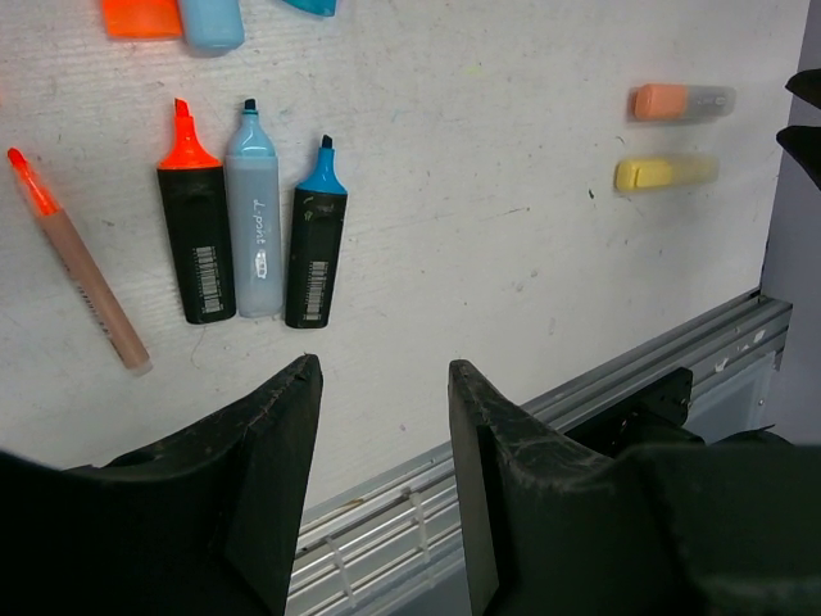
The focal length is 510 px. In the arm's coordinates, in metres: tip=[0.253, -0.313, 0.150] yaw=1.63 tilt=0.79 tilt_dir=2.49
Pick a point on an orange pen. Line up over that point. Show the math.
Orange pen: pixel (55, 223)
Spot straight below the gripper: (256, 282)
Offset right in the picture ≈ -0.077 m
Offset up in the picture ≈ 0.034 m
Picture right, in the arm's axes = (cos(yaw), sin(yaw)) = (cos(1.63), sin(1.63)) = (-0.059, 0.998)
Picture up, in the arm's axes = (-sin(yaw), cos(yaw)) = (-0.998, -0.059)
Move = offset right * picture right + offset up * picture up = -0.077 * (-0.059, 0.998) + 0.034 * (-0.998, -0.059) = (-0.029, -0.079) m
New position = tip + move = (0.253, -0.313) + (-0.029, -0.079) = (0.224, -0.392) m
Length of the move = sqrt((-0.029)^2 + (-0.079)^2) = 0.084 m
Lined up already (within 0.02 m)? 0.084 >= 0.02, so no
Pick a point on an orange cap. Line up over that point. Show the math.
Orange cap: pixel (660, 102)
Spot straight below the gripper: (256, 282)
Offset right in the picture ≈ 0.288 m
Offset up in the picture ≈ 0.093 m
Picture right, in the arm's axes = (cos(yaw), sin(yaw)) = (cos(1.63), sin(1.63)) = (-0.059, 0.998)
Picture up, in the arm's axes = (-sin(yaw), cos(yaw)) = (-0.998, -0.059)
Move = offset right * picture right + offset up * picture up = 0.288 * (-0.059, 0.998) + 0.093 * (-0.998, -0.059) = (-0.110, 0.282) m
New position = tip + move = (0.253, -0.313) + (-0.110, 0.282) = (0.143, -0.031) m
Length of the move = sqrt((-0.110)^2 + 0.282^2) = 0.303 m
Lined up already (within 0.02 m)? 0.303 >= 0.02, so no
